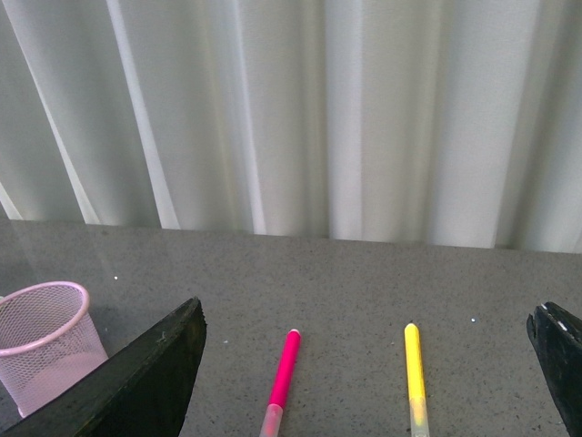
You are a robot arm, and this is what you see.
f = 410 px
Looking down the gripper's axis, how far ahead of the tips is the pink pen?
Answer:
The pink pen: 18.6 cm.
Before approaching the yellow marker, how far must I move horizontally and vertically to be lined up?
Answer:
Move 7.8 cm to the right and 28.9 cm down.
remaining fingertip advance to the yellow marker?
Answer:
It's 17.5 cm.
